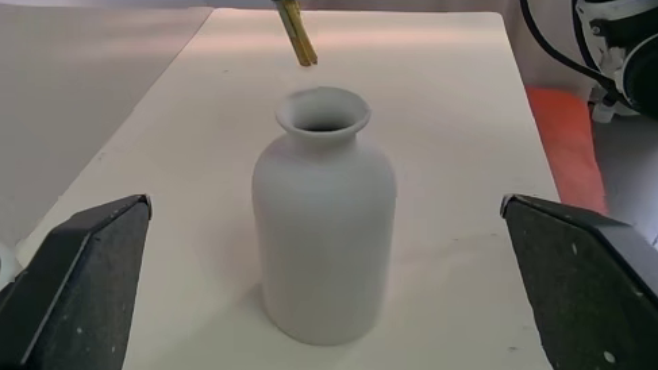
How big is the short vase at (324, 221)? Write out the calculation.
Real span ≈ 14.7 cm
Edges: (324, 87), (324, 345)
Span in pixels = 345 - 87 = 258 px
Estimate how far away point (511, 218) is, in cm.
10.0
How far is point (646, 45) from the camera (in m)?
0.30
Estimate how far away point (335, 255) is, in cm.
27.0
